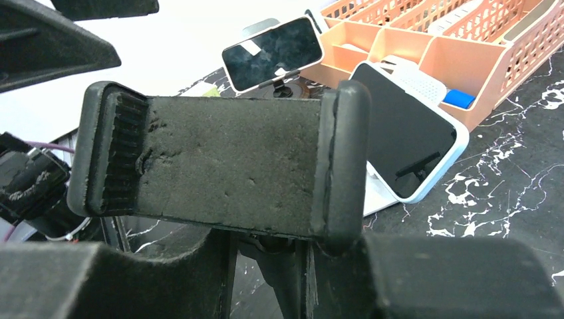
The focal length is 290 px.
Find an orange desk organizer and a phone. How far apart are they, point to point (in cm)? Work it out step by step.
Orange desk organizer: at (482, 63), depth ≈ 33.3 cm
Phone: at (282, 50), depth ≈ 43.5 cm
Offset across the image ≈ 23.9 cm
Depth offset = 43.5 - 33.3 = 10.2 cm
Distance = √(offset across the image² + depth offset²) = √(23.9² + 10.2²) = 26.0 cm
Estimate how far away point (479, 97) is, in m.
0.317
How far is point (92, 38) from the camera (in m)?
0.144
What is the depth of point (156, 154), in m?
0.082
